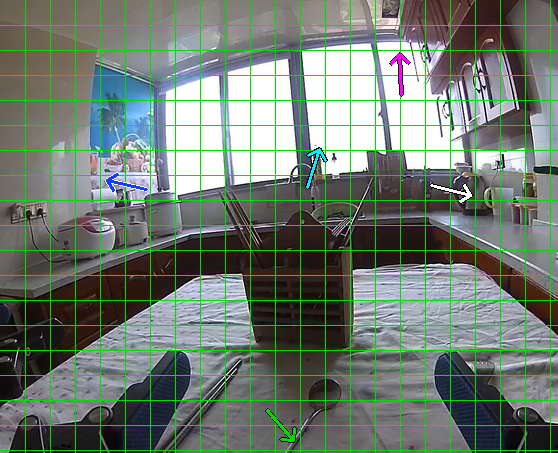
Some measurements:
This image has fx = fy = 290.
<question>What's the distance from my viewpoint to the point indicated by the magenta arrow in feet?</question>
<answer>6.6 feet</answer>
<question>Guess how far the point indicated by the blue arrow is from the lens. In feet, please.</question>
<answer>6.4 feet</answer>
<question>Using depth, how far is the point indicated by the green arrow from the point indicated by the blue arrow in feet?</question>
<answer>7.4 feet</answer>
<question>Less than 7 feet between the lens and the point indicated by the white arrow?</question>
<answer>yes</answer>
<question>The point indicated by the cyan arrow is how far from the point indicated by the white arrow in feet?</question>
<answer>4.1 feet</answer>
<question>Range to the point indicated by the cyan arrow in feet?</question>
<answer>7.5 feet</answer>
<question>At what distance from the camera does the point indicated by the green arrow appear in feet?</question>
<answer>0.7 feet</answer>
